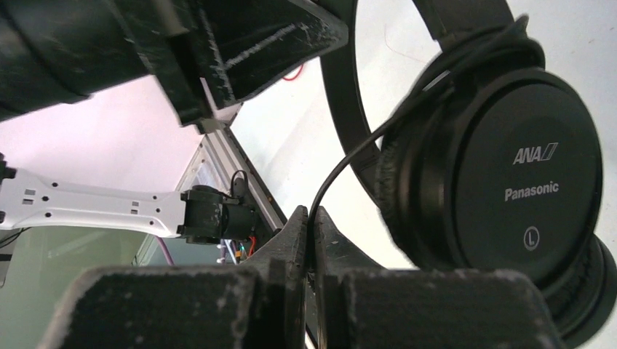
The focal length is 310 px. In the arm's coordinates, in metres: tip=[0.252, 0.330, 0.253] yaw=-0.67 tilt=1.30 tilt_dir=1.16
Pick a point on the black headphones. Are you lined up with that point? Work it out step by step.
Black headphones: at (484, 169)
Where the gripper would land if it went straight down: (476, 245)
Gap right in the image ≈ 0.073 m
Gap up in the image ≈ 0.009 m
Image right, in the arm's axes = (cos(yaw), sin(yaw)) = (cos(-0.67), sin(-0.67)) = (0.784, -0.621)
Image up, in the arm's axes = (-sin(yaw), cos(yaw)) = (0.621, 0.784)
Move = gap right * image right + gap up * image up = 0.073 * (0.784, -0.621) + 0.009 * (0.621, 0.784) = (0.063, -0.038) m
Goal = tip + move = (0.252, 0.330) + (0.063, -0.038) = (0.315, 0.292) m
Length of the move = sqrt(0.063^2 + (-0.038)^2) = 0.074 m
Lined up (within 0.02 m)? 0.074 >= 0.02, so no
